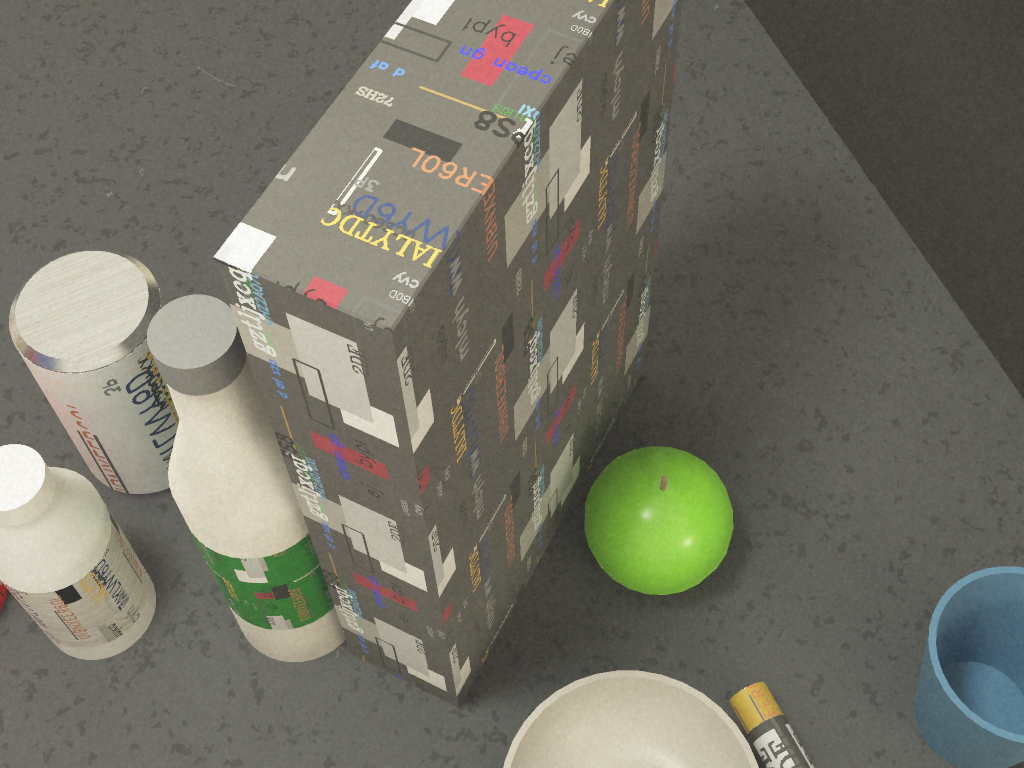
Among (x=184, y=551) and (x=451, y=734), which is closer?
(x=451, y=734)

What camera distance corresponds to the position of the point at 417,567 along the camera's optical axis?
50.2 cm

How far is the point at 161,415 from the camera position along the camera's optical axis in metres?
0.64

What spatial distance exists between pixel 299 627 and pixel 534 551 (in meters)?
0.12

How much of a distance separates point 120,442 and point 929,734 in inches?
15.25

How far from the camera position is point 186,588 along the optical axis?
0.66 m

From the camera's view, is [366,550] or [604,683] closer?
[366,550]

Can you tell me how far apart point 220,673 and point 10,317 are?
0.19 meters

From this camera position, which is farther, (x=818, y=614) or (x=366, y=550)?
(x=818, y=614)

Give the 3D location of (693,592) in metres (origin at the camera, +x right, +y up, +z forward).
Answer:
(0.086, -0.099, 0.653)

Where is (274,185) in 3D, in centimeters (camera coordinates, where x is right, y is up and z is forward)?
(-6.8, 5.7, 39.3)

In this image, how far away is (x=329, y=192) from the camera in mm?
391

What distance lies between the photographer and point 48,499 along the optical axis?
0.55 m

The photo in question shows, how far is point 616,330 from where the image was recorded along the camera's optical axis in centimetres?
62.0

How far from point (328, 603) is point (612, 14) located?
11.60 inches

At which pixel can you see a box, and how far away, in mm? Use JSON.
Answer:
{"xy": [458, 306], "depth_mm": 407}

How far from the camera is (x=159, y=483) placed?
0.68m

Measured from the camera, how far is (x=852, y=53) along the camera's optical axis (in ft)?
3.15

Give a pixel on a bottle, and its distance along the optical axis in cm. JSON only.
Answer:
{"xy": [239, 484], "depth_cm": 50.7}
